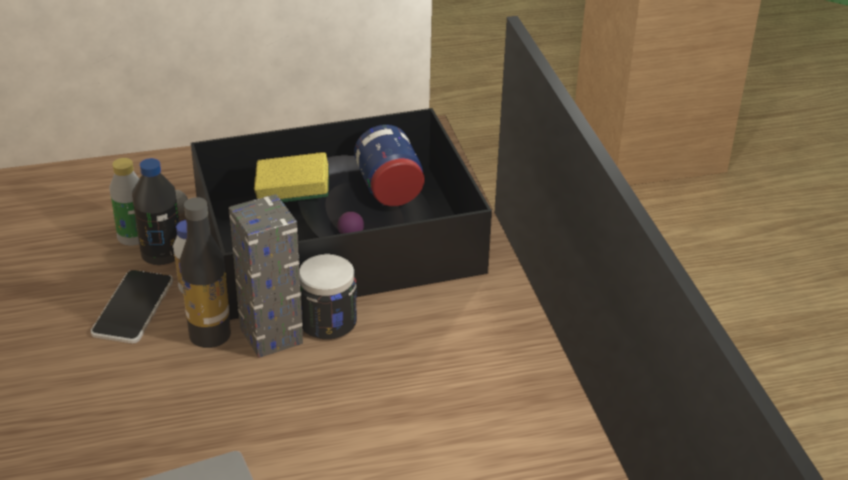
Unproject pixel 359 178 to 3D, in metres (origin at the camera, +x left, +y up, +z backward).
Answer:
(0.104, 0.099, -2.056)

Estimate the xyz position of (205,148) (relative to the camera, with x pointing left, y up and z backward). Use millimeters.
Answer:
(347, 145, -2031)

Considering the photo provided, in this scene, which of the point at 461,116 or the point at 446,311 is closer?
the point at 446,311

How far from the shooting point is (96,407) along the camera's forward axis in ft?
5.649

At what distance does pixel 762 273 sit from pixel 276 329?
5.761ft

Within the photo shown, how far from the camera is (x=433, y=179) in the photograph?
7.078 ft

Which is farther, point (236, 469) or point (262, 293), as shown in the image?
point (262, 293)

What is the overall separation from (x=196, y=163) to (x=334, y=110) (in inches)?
20.52

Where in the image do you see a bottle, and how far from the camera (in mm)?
(124, 201), 1953 mm

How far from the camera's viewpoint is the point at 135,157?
7.215ft

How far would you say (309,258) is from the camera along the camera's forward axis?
184.3 centimetres

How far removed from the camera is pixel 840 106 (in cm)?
383.9

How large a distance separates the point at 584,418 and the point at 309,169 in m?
0.572

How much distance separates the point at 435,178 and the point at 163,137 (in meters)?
0.564

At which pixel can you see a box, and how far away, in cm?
[267, 274], 172.4 cm

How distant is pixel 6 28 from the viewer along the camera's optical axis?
7.168 ft

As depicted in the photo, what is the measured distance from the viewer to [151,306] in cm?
187.6

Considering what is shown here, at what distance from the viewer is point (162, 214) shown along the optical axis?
6.273 feet
